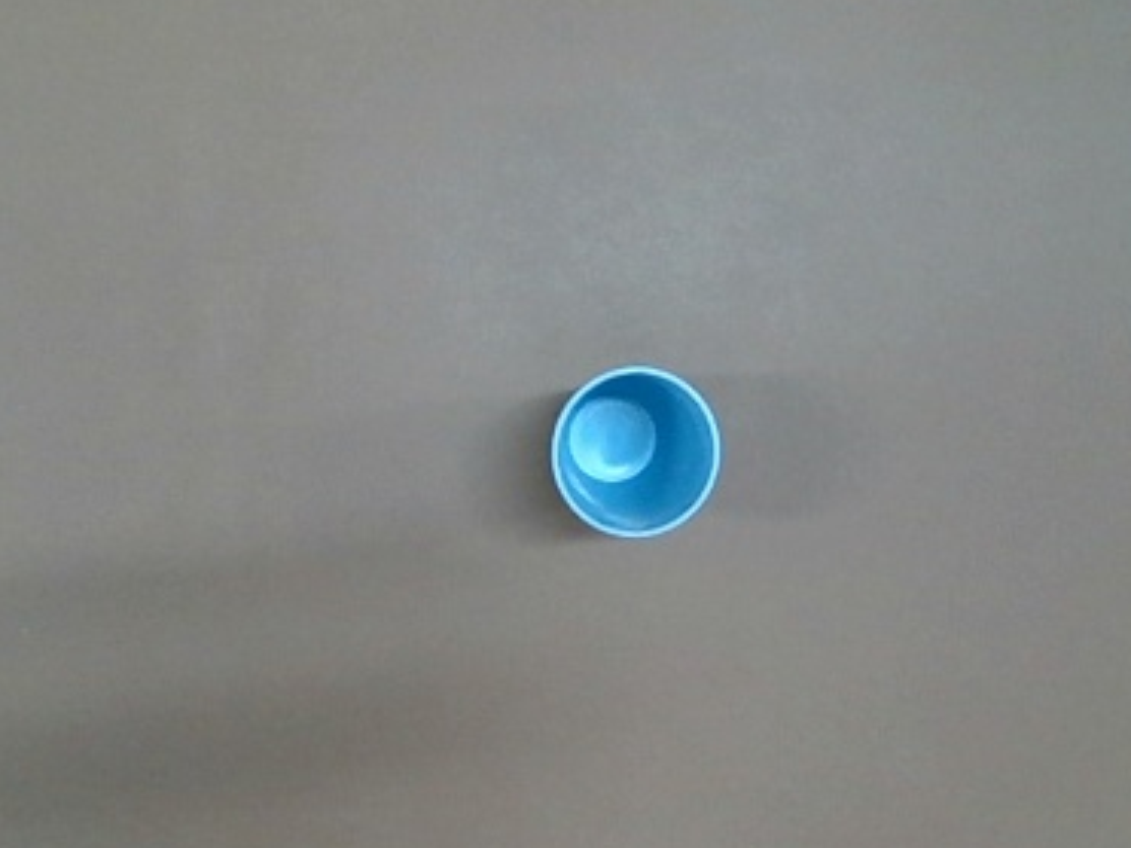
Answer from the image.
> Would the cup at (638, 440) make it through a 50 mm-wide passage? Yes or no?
No.
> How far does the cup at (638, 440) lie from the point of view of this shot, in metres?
0.649
